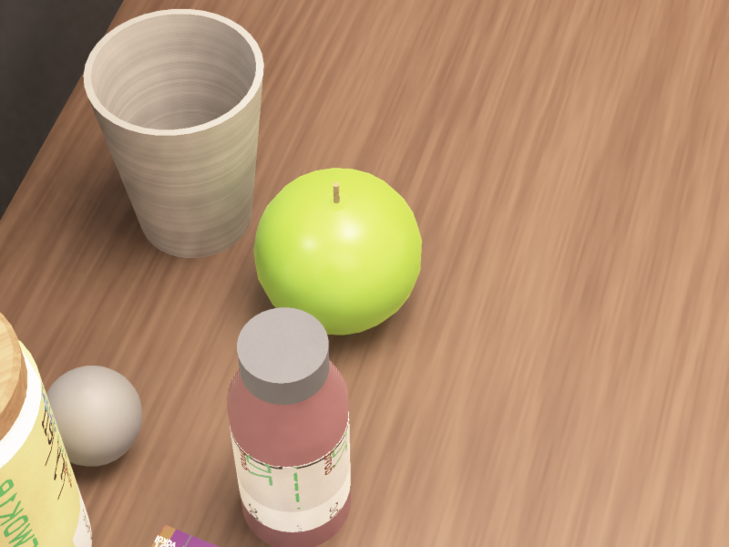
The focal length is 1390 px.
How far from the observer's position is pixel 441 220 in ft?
2.050

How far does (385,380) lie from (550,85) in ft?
0.620

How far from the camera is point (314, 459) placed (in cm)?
47.7

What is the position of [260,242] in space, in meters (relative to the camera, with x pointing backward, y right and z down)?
(-0.559, -0.042, -0.012)

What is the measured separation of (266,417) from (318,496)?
0.051 meters

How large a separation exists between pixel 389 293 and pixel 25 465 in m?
0.171

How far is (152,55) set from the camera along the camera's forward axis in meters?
0.587

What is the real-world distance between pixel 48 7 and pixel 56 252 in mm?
106

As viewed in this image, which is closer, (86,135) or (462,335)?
(462,335)

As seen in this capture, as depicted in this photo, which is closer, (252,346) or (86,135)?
(252,346)

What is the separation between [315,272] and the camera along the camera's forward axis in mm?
541

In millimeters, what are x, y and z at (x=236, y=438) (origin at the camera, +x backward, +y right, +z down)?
(-480, -44, 57)

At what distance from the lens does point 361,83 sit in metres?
0.677

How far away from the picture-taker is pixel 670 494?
0.540m

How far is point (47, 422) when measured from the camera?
1.479 ft

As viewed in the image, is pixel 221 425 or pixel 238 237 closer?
pixel 221 425

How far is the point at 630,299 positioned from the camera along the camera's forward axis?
1.960 ft
